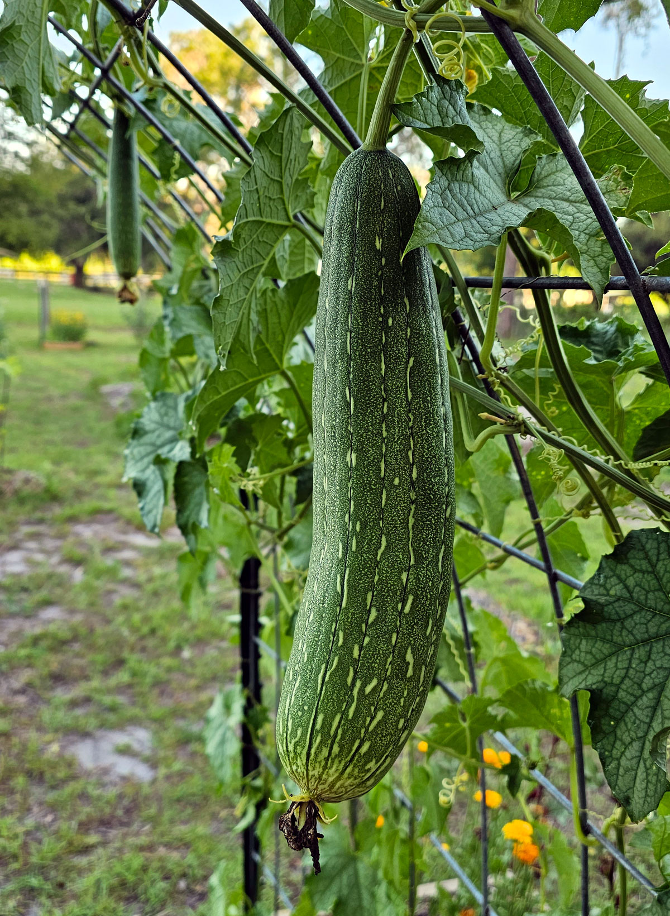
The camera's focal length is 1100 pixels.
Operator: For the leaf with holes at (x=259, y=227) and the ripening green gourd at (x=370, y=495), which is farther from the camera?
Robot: The leaf with holes is farther.
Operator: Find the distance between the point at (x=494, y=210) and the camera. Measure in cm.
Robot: Close to 52.5 cm.
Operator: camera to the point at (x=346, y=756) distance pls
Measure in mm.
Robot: The point at (x=346, y=756) sits about 583 mm away.
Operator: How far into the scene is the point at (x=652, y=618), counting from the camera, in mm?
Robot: Depth: 612 mm.
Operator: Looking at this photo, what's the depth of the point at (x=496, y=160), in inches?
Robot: Approximately 21.5 in.
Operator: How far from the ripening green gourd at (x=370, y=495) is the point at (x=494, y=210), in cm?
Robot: Straight line: 15.9 cm.
